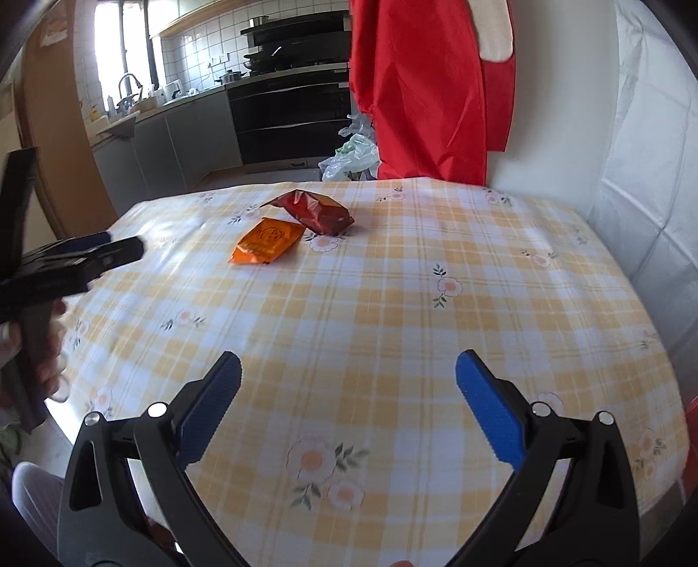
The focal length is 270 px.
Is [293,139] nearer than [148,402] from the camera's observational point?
No

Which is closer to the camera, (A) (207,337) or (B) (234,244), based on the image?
(A) (207,337)

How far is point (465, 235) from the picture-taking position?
36.6 centimetres

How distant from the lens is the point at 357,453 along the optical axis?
176mm

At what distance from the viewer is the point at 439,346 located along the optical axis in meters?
0.241

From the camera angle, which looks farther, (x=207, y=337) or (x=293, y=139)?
(x=293, y=139)

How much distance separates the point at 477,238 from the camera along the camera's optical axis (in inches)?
14.19

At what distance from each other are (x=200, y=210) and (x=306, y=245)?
0.299m

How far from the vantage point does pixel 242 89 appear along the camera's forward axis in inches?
57.57

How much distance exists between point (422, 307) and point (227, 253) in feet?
0.929

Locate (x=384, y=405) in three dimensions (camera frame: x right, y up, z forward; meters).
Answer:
(0.028, -0.104, 0.205)

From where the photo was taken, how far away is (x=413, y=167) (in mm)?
481

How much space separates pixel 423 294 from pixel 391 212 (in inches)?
7.05

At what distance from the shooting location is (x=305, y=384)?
0.223 meters

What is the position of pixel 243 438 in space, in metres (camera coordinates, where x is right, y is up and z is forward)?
(-0.090, -0.135, 0.185)

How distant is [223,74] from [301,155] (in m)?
1.273

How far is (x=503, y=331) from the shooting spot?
24.5 centimetres

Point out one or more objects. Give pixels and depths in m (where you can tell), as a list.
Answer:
- orange wrapper [267, 241]: 0.365 m
- white padded wall [645, 174]
- red bag [318, 210]: 0.341 m
- tablecloth [436, 327]: 0.258 m
